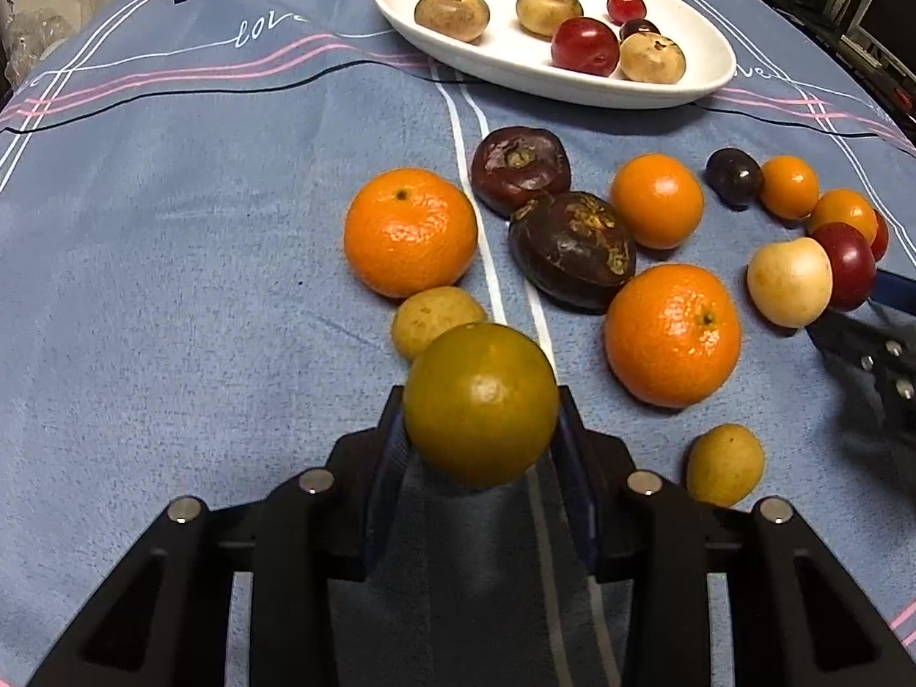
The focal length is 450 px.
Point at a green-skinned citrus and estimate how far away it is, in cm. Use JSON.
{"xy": [480, 404], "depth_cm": 9.3}
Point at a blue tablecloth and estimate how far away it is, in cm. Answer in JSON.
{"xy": [134, 272], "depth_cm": 14.6}
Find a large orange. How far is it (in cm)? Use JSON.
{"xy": [673, 334], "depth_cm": 11.8}
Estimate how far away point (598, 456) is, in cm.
8.8
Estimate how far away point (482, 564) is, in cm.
10.8
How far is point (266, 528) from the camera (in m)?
0.062
